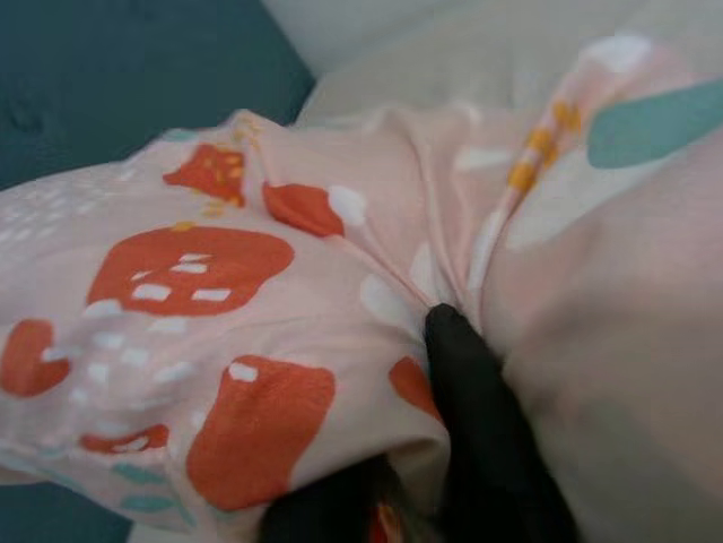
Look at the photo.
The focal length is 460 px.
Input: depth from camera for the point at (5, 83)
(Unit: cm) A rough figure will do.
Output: 44 cm
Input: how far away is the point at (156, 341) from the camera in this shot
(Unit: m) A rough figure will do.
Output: 0.08 m
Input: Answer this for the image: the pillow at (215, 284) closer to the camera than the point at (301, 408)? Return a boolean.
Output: False
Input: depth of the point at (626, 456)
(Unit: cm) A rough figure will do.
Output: 7 cm
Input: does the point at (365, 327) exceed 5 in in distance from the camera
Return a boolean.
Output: False
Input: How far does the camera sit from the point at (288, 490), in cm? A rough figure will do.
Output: 6 cm
